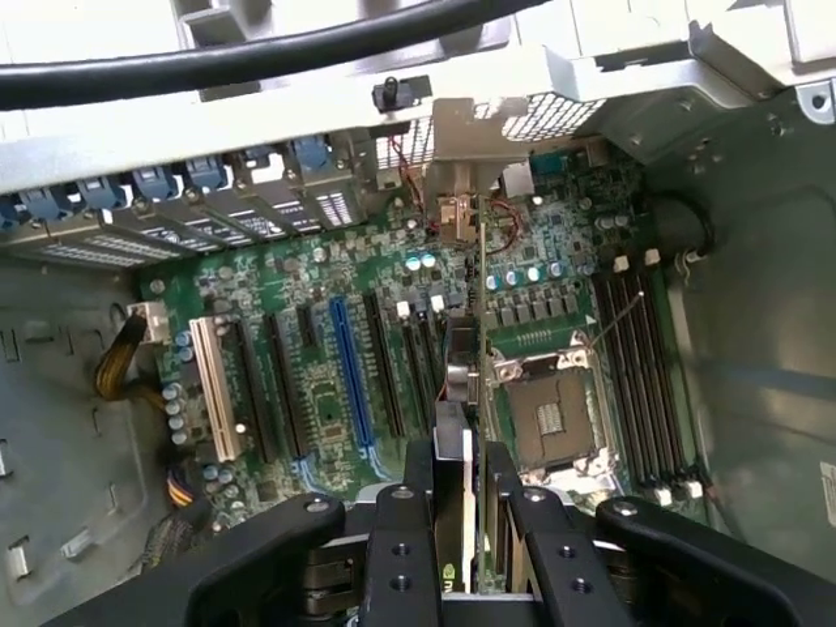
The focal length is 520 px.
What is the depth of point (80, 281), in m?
0.263
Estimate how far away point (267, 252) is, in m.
0.315
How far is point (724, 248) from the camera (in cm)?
26.9
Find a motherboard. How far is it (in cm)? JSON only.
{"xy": [301, 365], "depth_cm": 31.6}
